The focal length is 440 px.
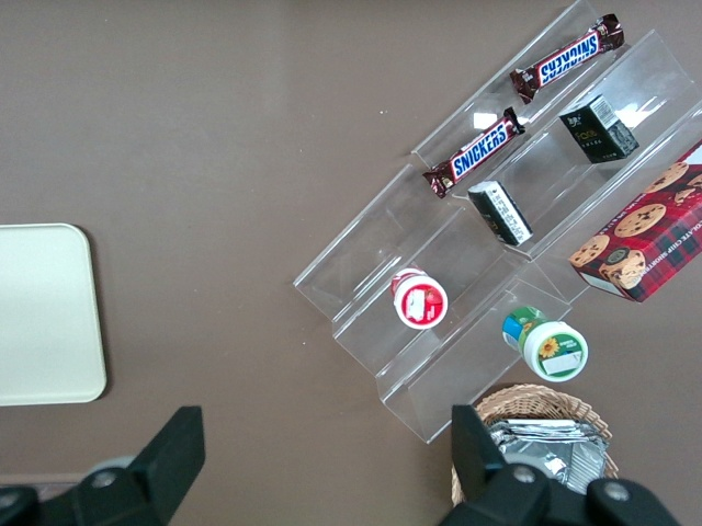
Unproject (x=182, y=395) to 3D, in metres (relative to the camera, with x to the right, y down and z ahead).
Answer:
(-0.252, 0.195, 0.629)

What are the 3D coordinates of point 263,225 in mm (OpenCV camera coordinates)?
(-129, -48, 599)

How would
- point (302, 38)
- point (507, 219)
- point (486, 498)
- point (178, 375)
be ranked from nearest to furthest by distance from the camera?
point (486, 498) < point (507, 219) < point (302, 38) < point (178, 375)

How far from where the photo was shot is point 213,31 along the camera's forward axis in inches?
22.17

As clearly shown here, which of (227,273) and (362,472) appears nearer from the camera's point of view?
(227,273)

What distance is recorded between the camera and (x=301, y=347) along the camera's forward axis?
0.624 metres

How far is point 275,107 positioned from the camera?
22.77 inches

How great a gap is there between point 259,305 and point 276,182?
0.569 feet

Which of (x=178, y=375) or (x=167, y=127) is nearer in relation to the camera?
(x=167, y=127)

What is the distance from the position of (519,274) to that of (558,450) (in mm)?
277

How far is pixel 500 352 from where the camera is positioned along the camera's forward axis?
53.3cm

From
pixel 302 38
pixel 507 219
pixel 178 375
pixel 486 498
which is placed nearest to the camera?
pixel 486 498

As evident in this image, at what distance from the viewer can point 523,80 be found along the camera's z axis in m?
0.521

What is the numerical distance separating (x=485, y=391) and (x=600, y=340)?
18.3 centimetres

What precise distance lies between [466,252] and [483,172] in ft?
0.366

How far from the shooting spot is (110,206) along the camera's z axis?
0.590 metres

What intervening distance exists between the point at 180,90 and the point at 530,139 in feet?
1.508

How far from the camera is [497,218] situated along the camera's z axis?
43.2cm

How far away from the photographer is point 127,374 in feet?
2.043

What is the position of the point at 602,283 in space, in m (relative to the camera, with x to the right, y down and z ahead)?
(0.220, 0.021, 0.392)

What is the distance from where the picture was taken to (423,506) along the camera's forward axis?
2.180ft

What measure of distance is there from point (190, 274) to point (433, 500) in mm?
494

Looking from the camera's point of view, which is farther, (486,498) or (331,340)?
(331,340)
